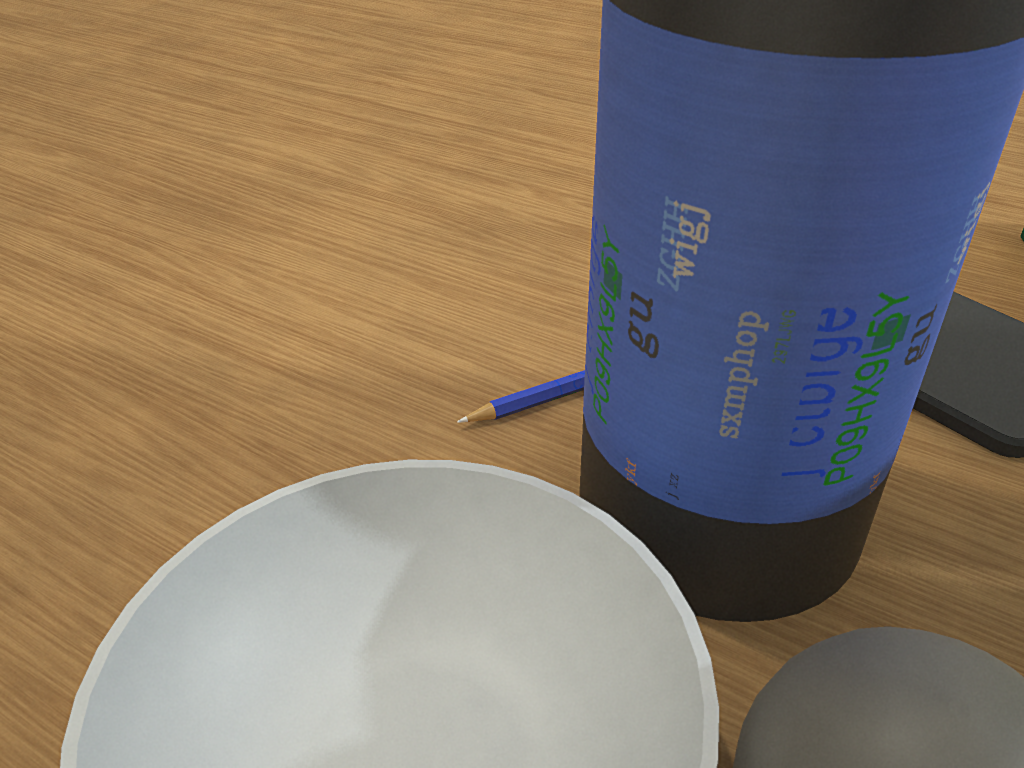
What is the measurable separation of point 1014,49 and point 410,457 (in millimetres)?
207

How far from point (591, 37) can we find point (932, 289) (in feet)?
1.709

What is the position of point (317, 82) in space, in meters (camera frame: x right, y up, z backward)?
(-0.129, 0.200, -0.586)

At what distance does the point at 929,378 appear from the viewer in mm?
318

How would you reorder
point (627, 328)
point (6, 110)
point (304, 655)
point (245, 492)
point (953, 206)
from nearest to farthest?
point (953, 206) < point (627, 328) < point (304, 655) < point (245, 492) < point (6, 110)

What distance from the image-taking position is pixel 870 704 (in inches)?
6.15

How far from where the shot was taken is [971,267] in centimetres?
39.2

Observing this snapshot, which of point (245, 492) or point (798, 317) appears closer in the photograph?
point (798, 317)

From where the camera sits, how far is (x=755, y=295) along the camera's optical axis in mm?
182

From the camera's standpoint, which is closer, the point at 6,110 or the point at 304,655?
the point at 304,655

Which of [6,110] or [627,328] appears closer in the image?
[627,328]

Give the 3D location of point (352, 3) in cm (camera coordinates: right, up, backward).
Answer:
(-13.2, 31.4, -73.1)

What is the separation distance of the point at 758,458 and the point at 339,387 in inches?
6.86

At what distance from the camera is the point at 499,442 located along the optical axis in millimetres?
306

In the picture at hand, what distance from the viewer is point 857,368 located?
0.193 m

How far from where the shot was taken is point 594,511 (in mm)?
224

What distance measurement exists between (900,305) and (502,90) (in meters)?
0.430

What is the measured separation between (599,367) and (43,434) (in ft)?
0.679

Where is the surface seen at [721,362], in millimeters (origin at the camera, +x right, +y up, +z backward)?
(46, 5, -195)

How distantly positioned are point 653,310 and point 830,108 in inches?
2.31

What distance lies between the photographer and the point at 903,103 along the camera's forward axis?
0.155 m

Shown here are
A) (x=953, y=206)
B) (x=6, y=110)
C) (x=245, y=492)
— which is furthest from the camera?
(x=6, y=110)

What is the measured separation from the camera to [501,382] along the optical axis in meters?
0.332
